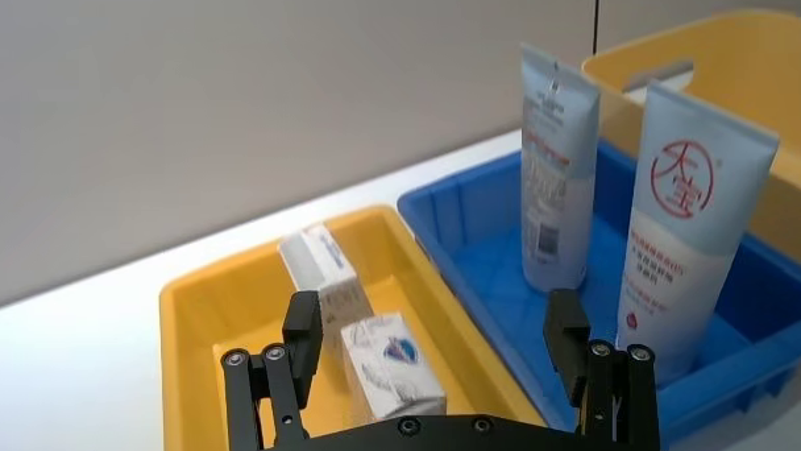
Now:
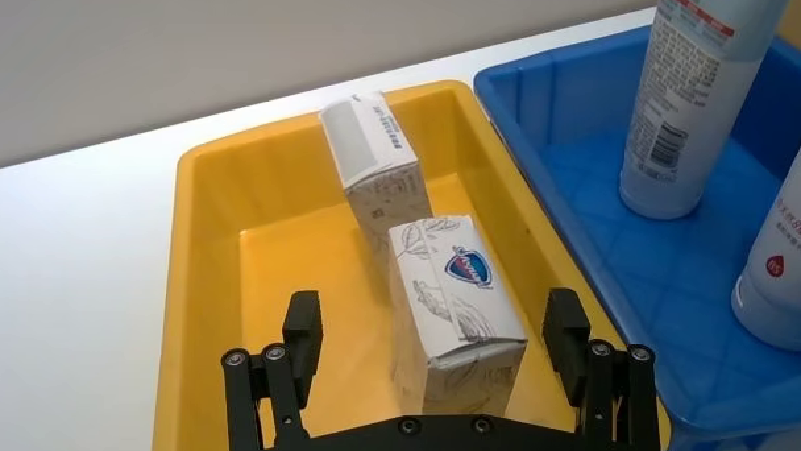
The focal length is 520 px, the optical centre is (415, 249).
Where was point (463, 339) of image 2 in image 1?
[400, 402]
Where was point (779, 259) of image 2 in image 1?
[632, 315]
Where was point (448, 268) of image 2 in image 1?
[386, 353]
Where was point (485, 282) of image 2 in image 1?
[413, 360]
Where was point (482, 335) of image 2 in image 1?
[414, 397]
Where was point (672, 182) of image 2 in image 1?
[558, 265]
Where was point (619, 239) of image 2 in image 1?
[527, 315]
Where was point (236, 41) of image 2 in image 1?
[196, 185]
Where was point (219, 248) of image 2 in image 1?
[197, 363]
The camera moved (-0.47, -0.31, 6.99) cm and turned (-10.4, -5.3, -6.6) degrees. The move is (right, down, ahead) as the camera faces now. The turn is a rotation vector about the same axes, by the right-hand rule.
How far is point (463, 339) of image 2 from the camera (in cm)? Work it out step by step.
Match in image 1: (400, 402)
Lens distortion: small
Corrected for the turn = (400, 402) rotated by (10.4, 5.3, 6.6) degrees = (436, 304)
Disparity in y = 304 - 339 = -35 px
Pixels from centre = 304 - 249 = 55 px
Depth = (focal length * move down - pixels from centre * move ahead) / disparity = (520 * (-0.31) - 55 * 6.99) / (-35) = (-161.2 - 384.45) / (-35) = -545.65 / (-35) = 15.6 cm
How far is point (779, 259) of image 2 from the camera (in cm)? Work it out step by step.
Match in image 1: (632, 315)
Lens distortion: small
Corrected for the turn = (632, 315) rotated by (10.4, 5.3, 6.6) degrees = (684, 249)
Disparity in x = 684 - 779 = -95 px
Pixels from centre = 684 - 415 = 269 px
Depth = (focal length * move right - pixels from centre * move ahead) / disparity = (520 * (-0.47) - 269 * 6.99) / (-95) = (-244.4 - 1880.31) / (-95) = -2124.71 / (-95) = 22.4 cm
